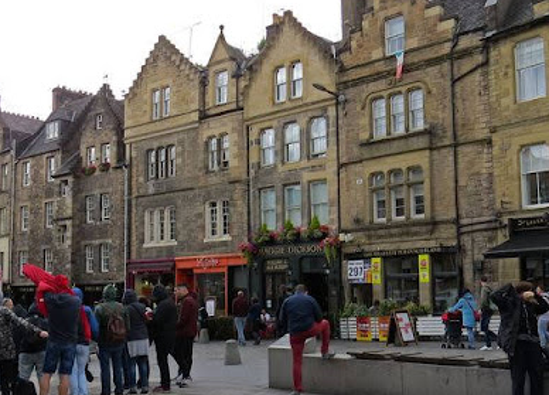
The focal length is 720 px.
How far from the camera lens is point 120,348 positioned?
1172 cm

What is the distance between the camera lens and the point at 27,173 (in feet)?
155

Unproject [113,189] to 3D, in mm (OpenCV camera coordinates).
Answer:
(-8911, -473, 39715)

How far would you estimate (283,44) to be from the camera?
31630mm

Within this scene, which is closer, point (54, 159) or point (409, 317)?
point (409, 317)

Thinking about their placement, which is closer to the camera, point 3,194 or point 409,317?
point 409,317

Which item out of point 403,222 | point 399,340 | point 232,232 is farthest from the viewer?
point 232,232

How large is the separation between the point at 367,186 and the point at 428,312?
5.95 m

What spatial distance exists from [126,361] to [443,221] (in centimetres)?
1593

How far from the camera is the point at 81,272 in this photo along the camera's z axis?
40.9 meters

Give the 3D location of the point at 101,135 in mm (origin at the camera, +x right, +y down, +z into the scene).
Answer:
(-9980, -3586, 41230)

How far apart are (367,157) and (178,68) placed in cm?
1334

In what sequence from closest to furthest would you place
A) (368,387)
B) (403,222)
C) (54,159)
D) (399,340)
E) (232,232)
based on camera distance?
(368,387) → (399,340) → (403,222) → (232,232) → (54,159)

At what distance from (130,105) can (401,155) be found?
1787 cm

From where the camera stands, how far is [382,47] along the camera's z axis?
28042mm

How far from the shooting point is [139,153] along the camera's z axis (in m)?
38.2

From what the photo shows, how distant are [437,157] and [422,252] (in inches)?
136

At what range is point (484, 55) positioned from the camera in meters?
24.9

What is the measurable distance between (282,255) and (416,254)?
6.35 m

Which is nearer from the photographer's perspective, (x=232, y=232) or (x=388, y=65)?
(x=388, y=65)

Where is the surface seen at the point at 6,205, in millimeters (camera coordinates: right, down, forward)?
(-18263, 575, 48659)

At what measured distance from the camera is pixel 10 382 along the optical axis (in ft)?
33.0

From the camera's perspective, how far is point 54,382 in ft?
44.8
